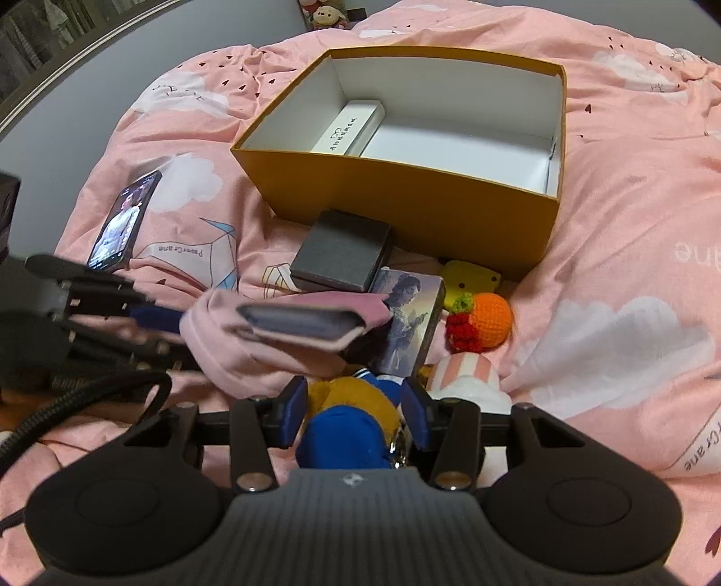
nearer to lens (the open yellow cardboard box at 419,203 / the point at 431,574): point at 431,574
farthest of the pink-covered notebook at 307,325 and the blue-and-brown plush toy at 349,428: pink-covered notebook
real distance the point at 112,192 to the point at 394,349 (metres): 0.405
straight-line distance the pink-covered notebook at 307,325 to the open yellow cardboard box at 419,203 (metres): 0.134
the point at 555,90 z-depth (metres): 0.263
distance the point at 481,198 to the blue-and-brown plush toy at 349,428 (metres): 0.171
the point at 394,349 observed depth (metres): 0.251
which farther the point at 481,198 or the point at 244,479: point at 481,198
